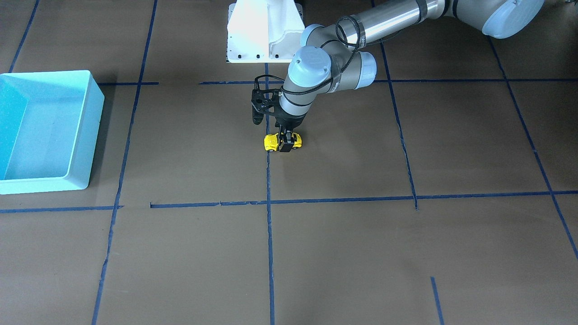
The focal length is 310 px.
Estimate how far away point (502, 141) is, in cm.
93.9
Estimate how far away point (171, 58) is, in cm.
101.6
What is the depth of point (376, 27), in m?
0.744
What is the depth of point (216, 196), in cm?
83.8
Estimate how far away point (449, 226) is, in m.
0.826
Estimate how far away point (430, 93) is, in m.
1.009
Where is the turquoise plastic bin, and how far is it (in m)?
(51, 122), 0.896 m
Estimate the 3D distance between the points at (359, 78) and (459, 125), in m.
0.493
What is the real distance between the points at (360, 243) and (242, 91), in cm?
57.0
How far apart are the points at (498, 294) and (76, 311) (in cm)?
99.7
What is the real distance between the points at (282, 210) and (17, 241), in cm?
65.5
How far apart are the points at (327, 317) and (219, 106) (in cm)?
65.6
